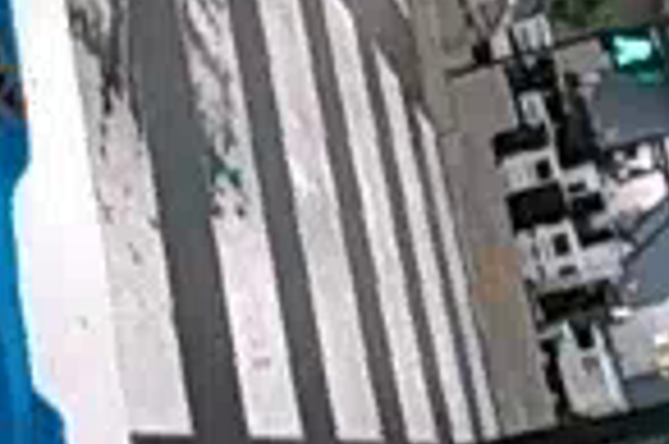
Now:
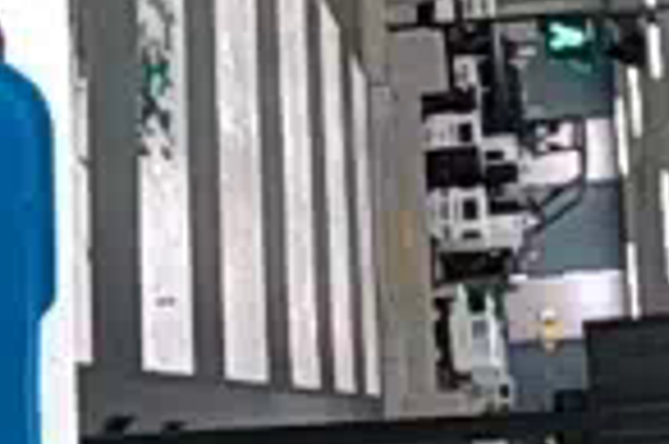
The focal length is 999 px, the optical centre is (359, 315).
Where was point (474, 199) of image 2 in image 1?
[562, 234]
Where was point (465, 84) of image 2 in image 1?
[534, 121]
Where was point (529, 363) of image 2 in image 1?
[649, 395]
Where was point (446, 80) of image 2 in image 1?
[515, 117]
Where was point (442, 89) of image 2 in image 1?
[512, 126]
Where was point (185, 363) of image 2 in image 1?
[293, 427]
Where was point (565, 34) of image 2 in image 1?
[630, 47]
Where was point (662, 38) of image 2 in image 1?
out of view
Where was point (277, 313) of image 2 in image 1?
[380, 367]
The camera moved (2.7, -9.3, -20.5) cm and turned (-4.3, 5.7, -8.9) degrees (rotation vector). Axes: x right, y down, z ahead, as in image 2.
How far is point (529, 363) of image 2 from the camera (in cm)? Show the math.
In image 1: (649, 395)
Lens distortion: small
With the camera's turn undone = (649, 395) rotated by (4.3, -5.7, 8.9) degrees = (534, 354)
Disparity in y = 354 - 363 = -9 px, too small to triangulate
Depth ≈ 775.0 cm
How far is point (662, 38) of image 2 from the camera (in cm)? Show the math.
In image 1: out of view, so can't triangulate
Depth ≈ 729.7 cm
